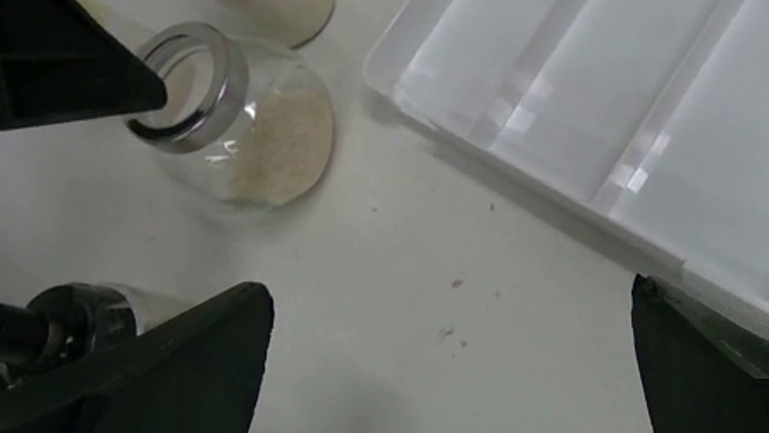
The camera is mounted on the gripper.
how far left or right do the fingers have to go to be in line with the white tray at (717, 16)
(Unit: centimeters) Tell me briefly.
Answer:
For the white tray: 14.0 centimeters right.
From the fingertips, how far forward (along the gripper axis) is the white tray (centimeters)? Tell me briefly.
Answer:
About 23.3 centimeters, forward only.
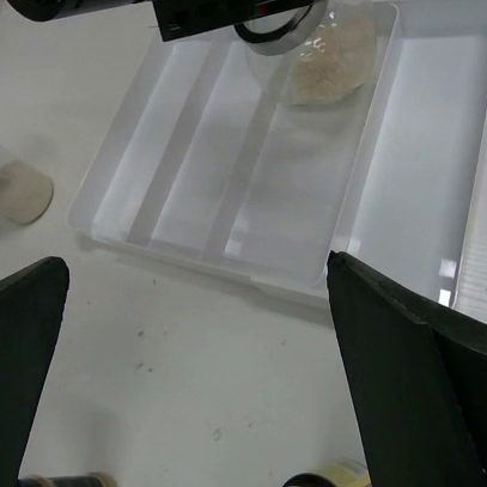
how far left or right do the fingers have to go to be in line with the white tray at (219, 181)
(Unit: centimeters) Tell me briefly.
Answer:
For the white tray: 1.3 centimeters right.
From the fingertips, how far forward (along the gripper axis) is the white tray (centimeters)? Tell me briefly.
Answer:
About 22.0 centimeters, forward only.
